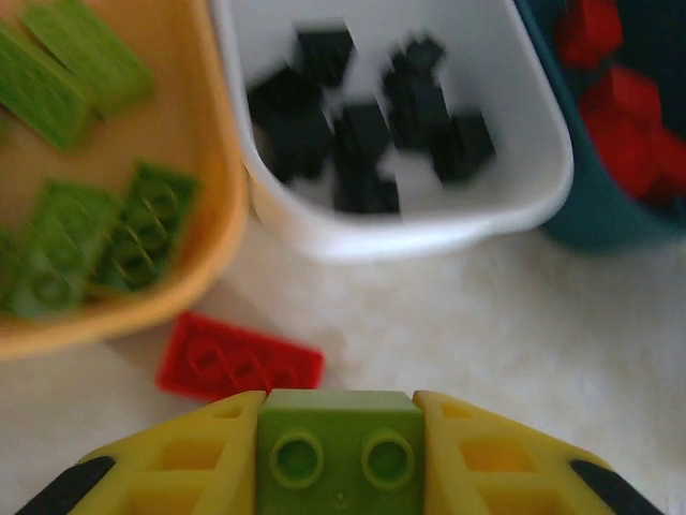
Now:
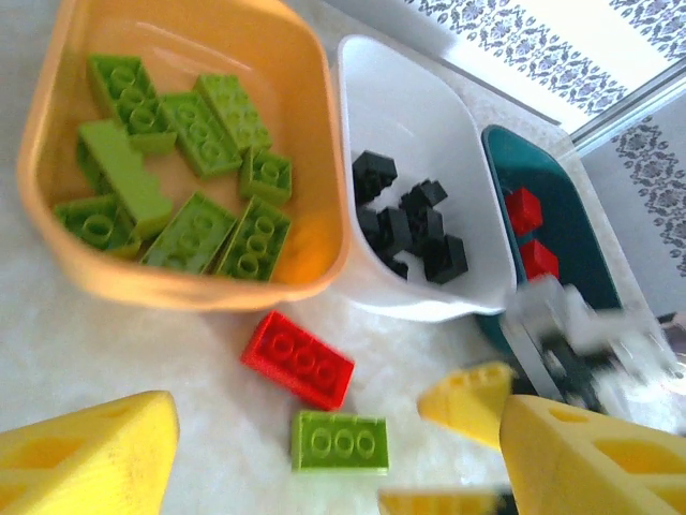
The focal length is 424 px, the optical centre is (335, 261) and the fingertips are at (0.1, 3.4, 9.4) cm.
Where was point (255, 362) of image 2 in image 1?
[179, 387]
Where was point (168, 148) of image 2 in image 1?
[5, 128]
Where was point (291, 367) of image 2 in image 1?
[229, 382]
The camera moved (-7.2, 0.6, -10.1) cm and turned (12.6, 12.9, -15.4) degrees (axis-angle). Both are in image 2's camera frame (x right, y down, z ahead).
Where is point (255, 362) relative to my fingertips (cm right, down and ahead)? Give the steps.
In image 1: (179, 387)
Lens distortion: small
Without the rotation = (179, 387) rotated by (-12.6, -12.9, 15.4) degrees = (-13, 449)
Parallax in x = -13 - 255 = -268 px
Pixels from centre = -13 - 335 = -348 px
Depth = (focal length · move right - pixels from centre · move ahead) / parallax = (424 · (-7.2) - (-348) · (-10.1)) / (-268) = (-3052.8 - 3514.8) / (-268) = -6567.6 / (-268) = 24.5 cm
Right of the camera = (x - centre x) · depth / focal length = (255 - 335) · 24.5 / 424 = -4.6 cm
Down from the camera = (y - centre y) · depth / focal length = (362 - 261) · 24.5 / 424 = 5.8 cm
Offset = (right, down, depth) - fingertips = (-4.6, 5.8, 24.5) - (0.1, 3.4, 9.4) = (-4.7, 2.4, 15.1) cm
Between the fingers? no
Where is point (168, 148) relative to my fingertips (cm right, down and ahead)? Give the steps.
In image 1: (5, 128)
Lens distortion: small
Without the rotation = (5, 128) rotated by (-12.6, -12.9, 15.4) degrees = (-101, 100)
Parallax in x = -101 - 168 = -269 px
Pixels from centre = -101 - 335 = -436 px
Depth = (focal length · move right - pixels from centre · move ahead) / parallax = (424 · (-7.2) - (-436) · (-10.1)) / (-269) = (-3052.8 - 4403.6) / (-269) = -7456.4 / (-269) = 27.7 cm
Right of the camera = (x - centre x) · depth / focal length = (168 - 335) · 27.7 / 424 = -10.9 cm
Down from the camera = (y - centre y) · depth / focal length = (148 - 261) · 27.7 / 424 = -7.4 cm
Offset = (right, down, depth) - fingertips = (-10.9, -7.4, 27.7) - (0.1, 3.4, 9.4) = (-11.0, -10.8, 18.3) cm
Between the fingers? no
